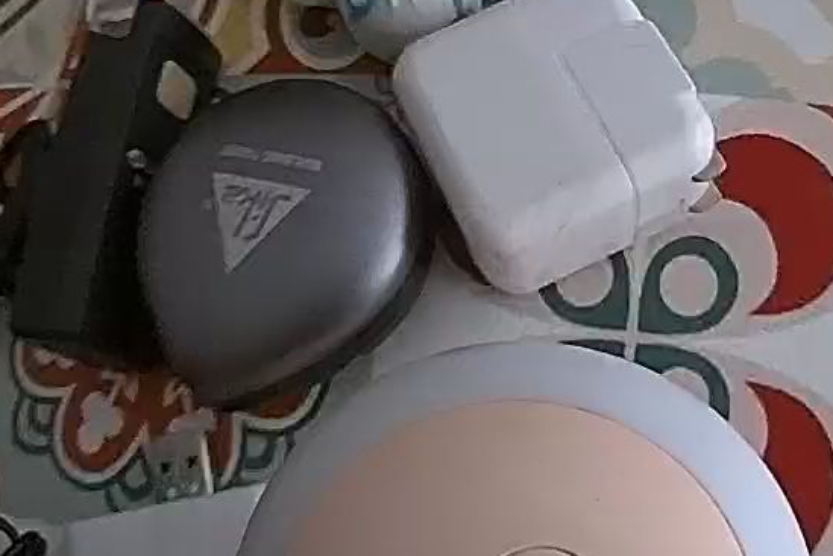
**Hit the grey round case @ x=287, y=224 from its left side, as seen in the image: would it move toward the picture's middle?**
yes

**Scanning sideways across the image, starting from which edge, right or left, would the white charger cube @ x=557, y=120 turn up later?**
left

